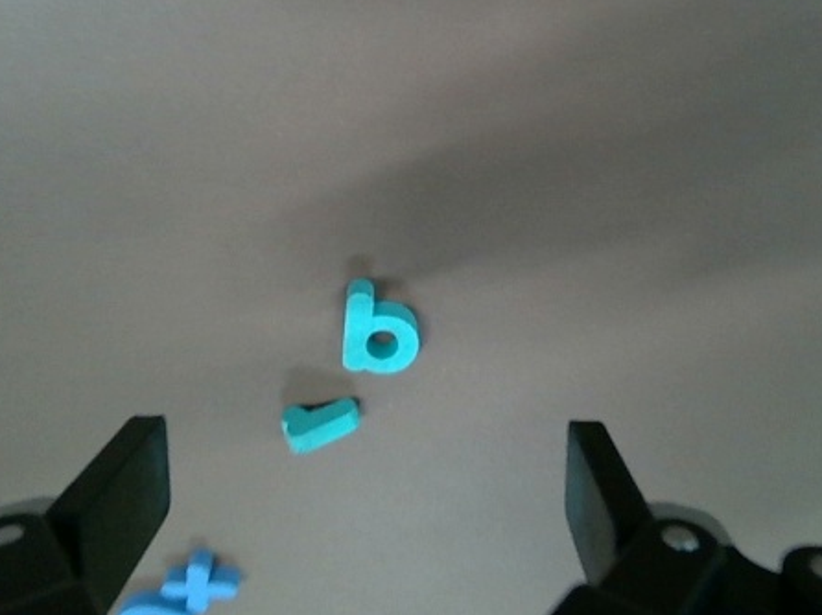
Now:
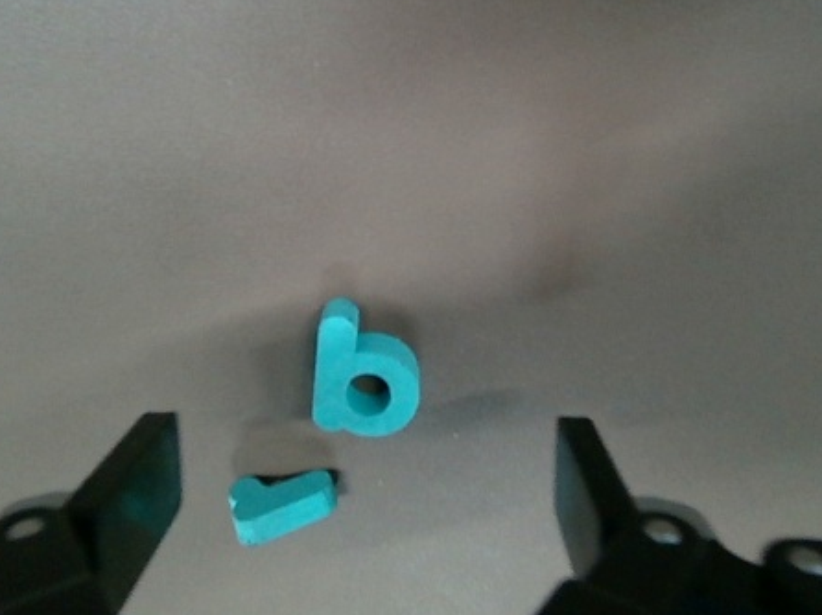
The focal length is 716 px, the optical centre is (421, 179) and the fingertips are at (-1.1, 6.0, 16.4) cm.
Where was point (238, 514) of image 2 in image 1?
[289, 432]
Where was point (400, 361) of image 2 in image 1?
[405, 320]
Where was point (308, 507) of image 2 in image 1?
[340, 424]
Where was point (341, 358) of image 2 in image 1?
[362, 321]
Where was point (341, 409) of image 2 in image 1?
[363, 356]
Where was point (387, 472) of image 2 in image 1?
[396, 397]
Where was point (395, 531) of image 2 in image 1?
[403, 438]
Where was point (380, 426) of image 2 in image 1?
[391, 366]
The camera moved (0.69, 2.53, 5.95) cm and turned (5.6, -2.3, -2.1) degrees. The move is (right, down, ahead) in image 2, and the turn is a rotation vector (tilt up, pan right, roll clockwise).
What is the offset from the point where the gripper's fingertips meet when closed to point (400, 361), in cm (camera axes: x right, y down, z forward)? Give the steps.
Same point in image 1: (405, 320)
Lens distortion: small
Corrected for the turn = (405, 320) rotated by (-5.6, 2.3, 2.1) degrees = (427, 394)
Disparity in y = 394 - 361 = 33 px
Pixels from centre = 394 - 179 = 215 px
Depth = (focal length * move down - pixels from centre * move ahead) / disparity = (716 * 2.53 - 215 * 5.95) / 33 = (1811.48 - 1279.25) / 33 = 532.23 / 33 = 16.1 cm
Right of the camera = (x - centre x) * depth / focal length = (400 - 421) * 16.1 / 716 = -0.5 cm
Down from the camera = (y - centre y) * depth / focal length = (361 - 179) * 16.1 / 716 = 4.1 cm
Offset = (right, down, depth) - fingertips = (-0.5, 4.1, 16.1) - (-1.1, 6.0, 16.4) = (0.6, -1.9, -0.3) cm
Between the fingers? no
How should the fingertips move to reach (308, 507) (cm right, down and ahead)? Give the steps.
Same point in image 1: (340, 424)
Lens distortion: small
Corrected for the turn = (340, 424) rotated by (-5.6, 2.3, 2.1) degrees = (356, 501)
Disparity in x = 356 - 308 = 48 px
Pixels from centre = 356 - 421 = -65 px
Depth = (focal length * move right - pixels from centre * move ahead) / disparity = (716 * 0.69 - (-65) * 5.95) / 48 = (494.04 - (-386.75)) / 48 = 880.79 / 48 = 18.3 cm
Right of the camera = (x - centre x) * depth / focal length = (308 - 421) * 18.3 / 716 = -2.9 cm
Down from the camera = (y - centre y) * depth / focal length = (507 - 179) * 18.3 / 716 = 8.4 cm
Offset = (right, down, depth) - fingertips = (-2.9, 8.4, 18.3) - (-1.1, 6.0, 16.4) = (-1.8, 2.4, 1.9) cm
Between the fingers? no
